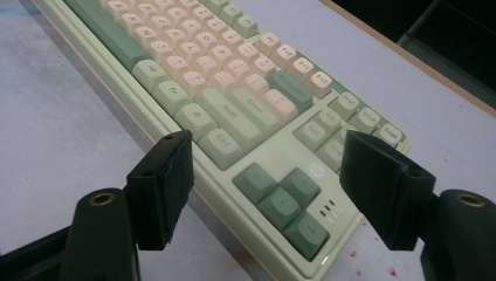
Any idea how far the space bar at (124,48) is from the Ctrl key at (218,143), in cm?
roughly 9.6 centimeters
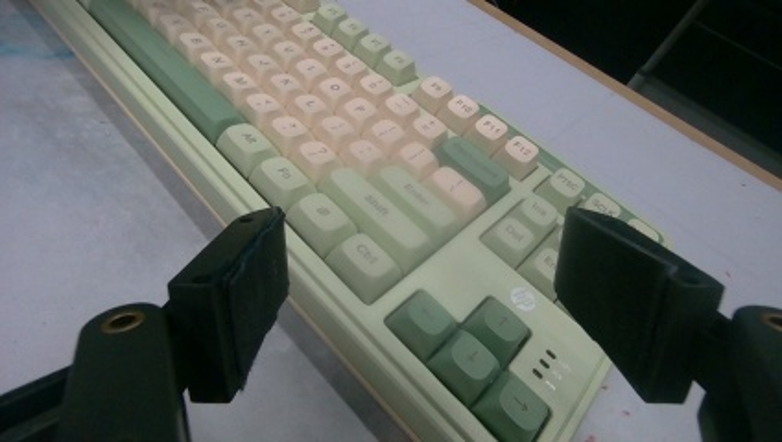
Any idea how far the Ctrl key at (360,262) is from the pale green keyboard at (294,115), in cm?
roughly 8.6 centimeters
